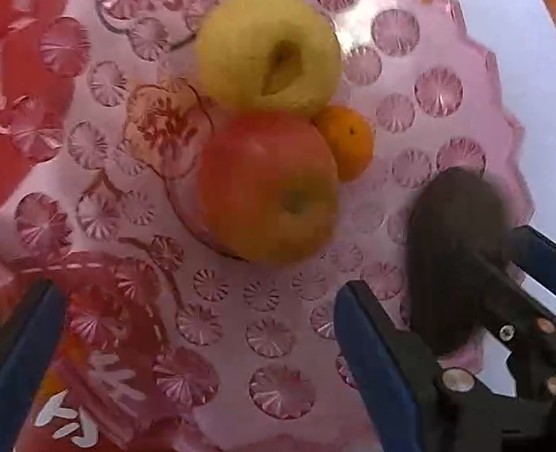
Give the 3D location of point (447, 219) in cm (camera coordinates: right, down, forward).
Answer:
(6.6, -0.1, 16.7)

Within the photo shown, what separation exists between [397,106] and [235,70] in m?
0.109

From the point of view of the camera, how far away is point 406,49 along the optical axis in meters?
0.245

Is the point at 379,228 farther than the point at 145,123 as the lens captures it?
Yes

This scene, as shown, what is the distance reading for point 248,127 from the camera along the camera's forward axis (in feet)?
0.607

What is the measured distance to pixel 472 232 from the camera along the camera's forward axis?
16.3 centimetres

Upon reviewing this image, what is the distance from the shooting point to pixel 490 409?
7.4 centimetres

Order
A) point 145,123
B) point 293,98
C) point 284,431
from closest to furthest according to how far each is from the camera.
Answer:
1. point 284,431
2. point 293,98
3. point 145,123

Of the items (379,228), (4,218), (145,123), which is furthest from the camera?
(379,228)

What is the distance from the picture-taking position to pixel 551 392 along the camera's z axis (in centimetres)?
9.5

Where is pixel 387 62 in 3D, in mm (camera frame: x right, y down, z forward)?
(68, -93, 250)

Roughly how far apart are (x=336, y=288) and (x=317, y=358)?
4.3 centimetres

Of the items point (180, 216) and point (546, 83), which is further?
point (546, 83)

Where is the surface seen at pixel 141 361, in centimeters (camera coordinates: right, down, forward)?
(-5.1, 5.4, 16.6)

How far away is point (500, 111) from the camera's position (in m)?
0.230

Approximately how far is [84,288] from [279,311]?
0.094 m

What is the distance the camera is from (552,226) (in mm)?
327

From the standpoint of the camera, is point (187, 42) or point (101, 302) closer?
point (101, 302)

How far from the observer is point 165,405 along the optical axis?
0.156 meters

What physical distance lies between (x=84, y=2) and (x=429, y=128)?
19.7cm

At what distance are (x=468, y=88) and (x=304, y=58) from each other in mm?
107

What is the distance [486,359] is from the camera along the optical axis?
28.2 cm

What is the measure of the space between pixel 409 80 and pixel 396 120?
0.025 m
